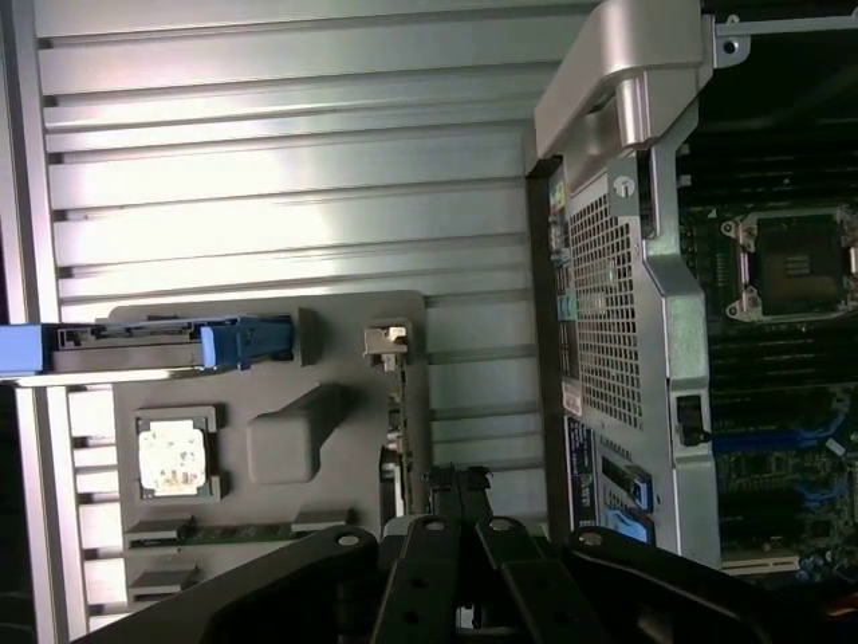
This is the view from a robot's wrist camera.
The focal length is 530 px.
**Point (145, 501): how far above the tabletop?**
~2.1 centimetres

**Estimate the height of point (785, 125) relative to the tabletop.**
~2.0 centimetres

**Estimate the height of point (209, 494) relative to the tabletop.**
~1.9 centimetres

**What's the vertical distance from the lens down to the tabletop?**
~36.8 centimetres

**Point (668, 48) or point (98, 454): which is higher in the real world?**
point (668, 48)

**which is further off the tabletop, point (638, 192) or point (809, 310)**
point (638, 192)

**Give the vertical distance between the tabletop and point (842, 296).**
~1.6 centimetres

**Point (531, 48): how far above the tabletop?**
~0.0 centimetres

